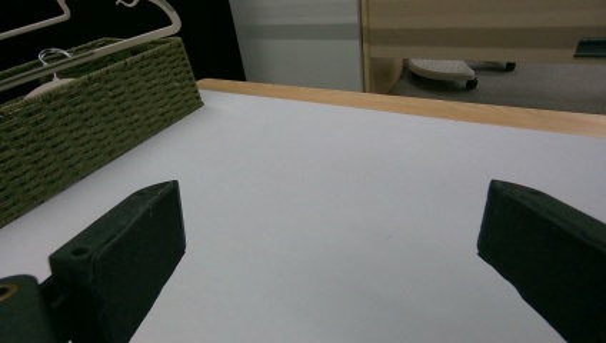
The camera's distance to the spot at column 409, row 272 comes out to 9.5 inches.
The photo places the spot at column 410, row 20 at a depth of 51.5 inches.
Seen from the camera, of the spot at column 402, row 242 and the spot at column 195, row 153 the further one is the spot at column 195, row 153.
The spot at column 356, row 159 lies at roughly 14.6 inches from the camera.
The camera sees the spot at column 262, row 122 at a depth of 19.1 inches.
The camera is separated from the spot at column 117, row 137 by 18.0 inches.
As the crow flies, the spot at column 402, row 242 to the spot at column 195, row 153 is 12.1 inches.
